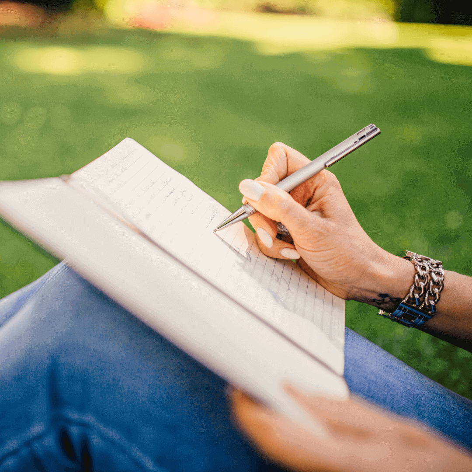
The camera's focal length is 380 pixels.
Tell me: the pen clip or the surface at (32,332), which is nearer the camera?

The surface at (32,332).

What's the depth to the silver chain bracelet?

0.255 meters.

What distance separates the notebook page at (220,249) from the camera?

0.223 meters.

how far is it the surface at (72,304) to the silver chain bracelet at (420,292)

0.219 meters.

Which one is more in the foreground, the surface at (46,200) or the silver ballpoint pen at (307,172)?

The surface at (46,200).

What's the distance between the pen clip at (356,143) and the silver ballpoint pen at (307,172)?

0.041 meters.

Is the surface at (72,304) more remote from the camera than the surface at (193,337)? Yes or no?

Yes.

